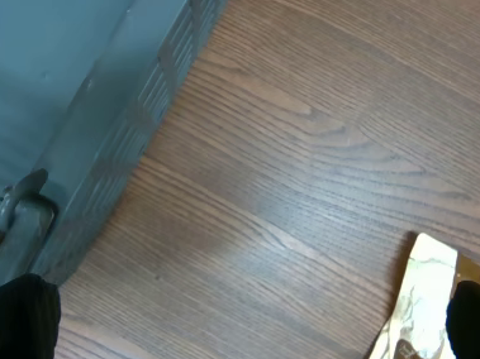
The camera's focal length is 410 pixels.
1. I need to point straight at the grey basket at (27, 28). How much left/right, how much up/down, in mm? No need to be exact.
216 mm to the left; 7 mm up
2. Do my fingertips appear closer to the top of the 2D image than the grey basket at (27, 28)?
no
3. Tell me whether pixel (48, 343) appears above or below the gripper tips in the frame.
below
